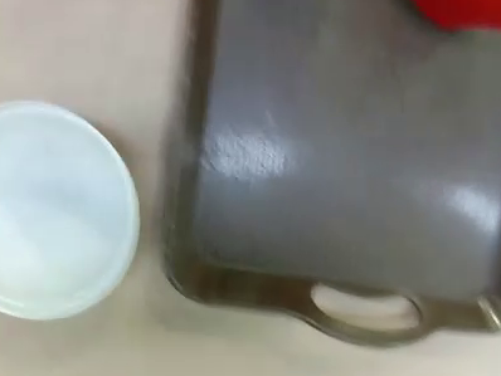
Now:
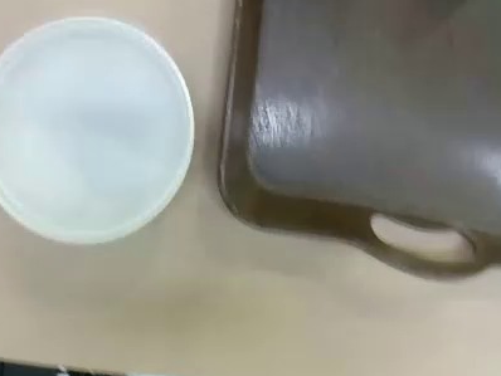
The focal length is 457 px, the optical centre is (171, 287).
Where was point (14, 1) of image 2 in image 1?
out of view
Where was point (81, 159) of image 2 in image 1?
[35, 233]
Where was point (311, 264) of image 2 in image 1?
[255, 332]
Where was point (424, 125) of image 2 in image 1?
[372, 197]
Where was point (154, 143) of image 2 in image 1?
[103, 221]
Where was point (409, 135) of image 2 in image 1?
[356, 207]
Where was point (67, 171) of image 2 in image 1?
[22, 245]
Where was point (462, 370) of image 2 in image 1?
out of view
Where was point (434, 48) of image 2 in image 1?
[386, 119]
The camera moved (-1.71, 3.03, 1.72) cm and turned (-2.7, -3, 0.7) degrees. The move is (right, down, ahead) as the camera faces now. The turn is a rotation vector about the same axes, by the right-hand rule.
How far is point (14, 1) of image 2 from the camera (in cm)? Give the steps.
In image 1: out of view, so can't triangulate
Depth by eye ≈ 22.5 cm
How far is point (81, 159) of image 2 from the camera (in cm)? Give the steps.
In image 1: (35, 233)
Lens distortion: too large to triangulate
Depth by eye ≈ 25.8 cm
